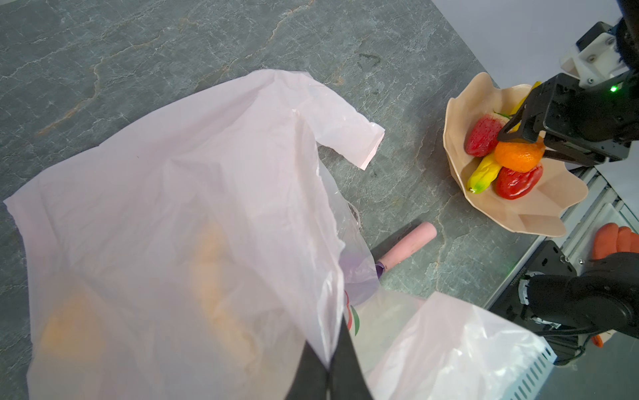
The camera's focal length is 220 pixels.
I'd like to know which is nearer the camera: pixel (404, 225) or pixel (314, 26). Answer in a sentence.
=> I'd say pixel (404, 225).
Tell me the distance from the camera to the pink scoop handle at (410, 241). Answer in inches. Answer in a sentence.
=> The camera is 12.3 inches from the pink scoop handle at (410, 241).
The bumpy orange fruit at (519, 158) vs pixel (540, 247): is the first one farther from the camera? Write 1 for yes and 0 for no.
=> 0
In this image, which is closer: pixel (120, 116) or pixel (184, 22)? Answer in a sentence.
=> Pixel (120, 116) is closer to the camera.
What distance separates pixel (512, 170) from the camera? Answer in inches. Tell me briefly.
=> Looks like 13.7 inches.
Work out how far pixel (70, 334) is from the camera's viewpoint. Answer in inches. Tell me briefly.
=> 9.1 inches or so.
